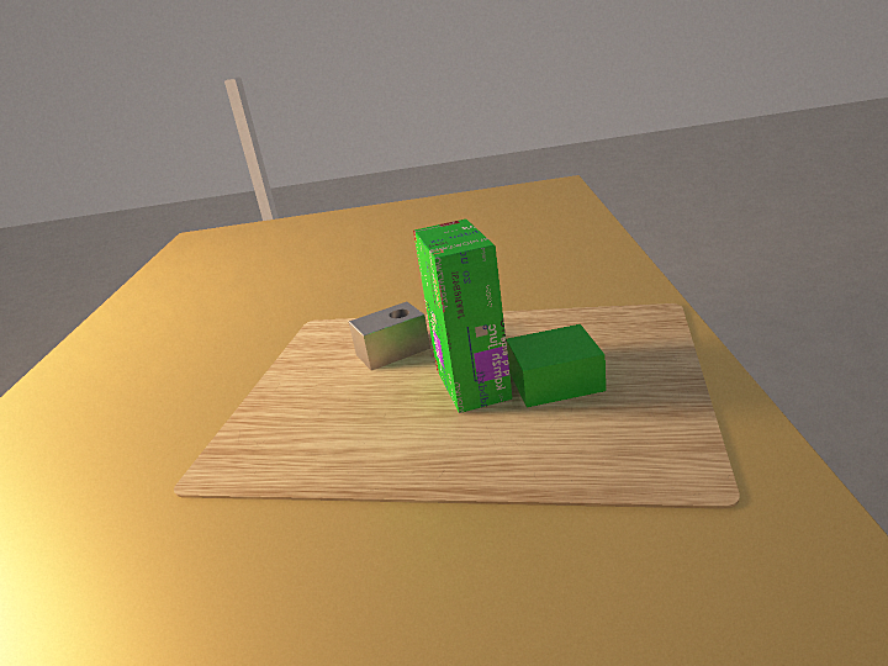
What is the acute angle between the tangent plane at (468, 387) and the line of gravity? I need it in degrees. 0
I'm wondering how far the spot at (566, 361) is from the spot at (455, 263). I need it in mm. 118
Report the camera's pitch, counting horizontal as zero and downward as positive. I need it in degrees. 27
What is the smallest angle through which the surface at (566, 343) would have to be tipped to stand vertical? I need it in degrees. 90
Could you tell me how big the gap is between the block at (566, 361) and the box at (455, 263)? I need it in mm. 8
